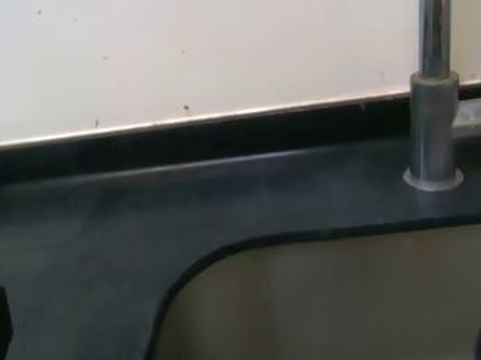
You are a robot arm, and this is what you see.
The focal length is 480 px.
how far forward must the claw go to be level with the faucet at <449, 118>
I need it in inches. 10.8
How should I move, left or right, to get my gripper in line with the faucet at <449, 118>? right
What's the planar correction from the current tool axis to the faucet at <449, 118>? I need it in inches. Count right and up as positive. (6.1, -3.1)
